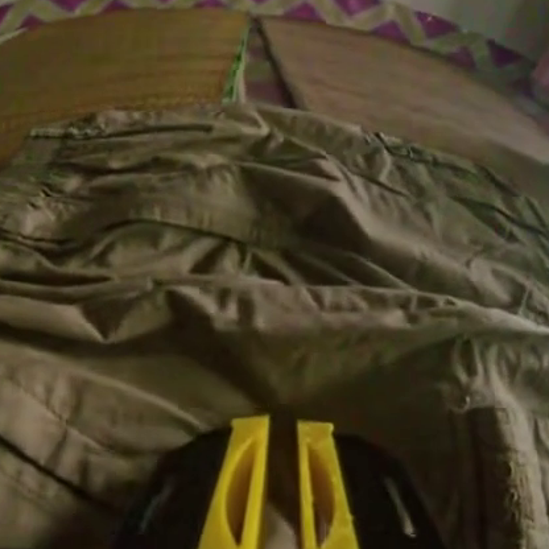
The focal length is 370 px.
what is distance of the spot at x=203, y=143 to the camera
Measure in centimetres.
36.0 centimetres
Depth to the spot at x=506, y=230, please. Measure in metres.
0.394 metres
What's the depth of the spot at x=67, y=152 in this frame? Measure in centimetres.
33.7 centimetres
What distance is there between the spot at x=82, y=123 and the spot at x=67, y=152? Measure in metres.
0.052 metres
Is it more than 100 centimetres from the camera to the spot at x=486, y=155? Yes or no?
no
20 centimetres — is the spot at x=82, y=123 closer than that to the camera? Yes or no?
no
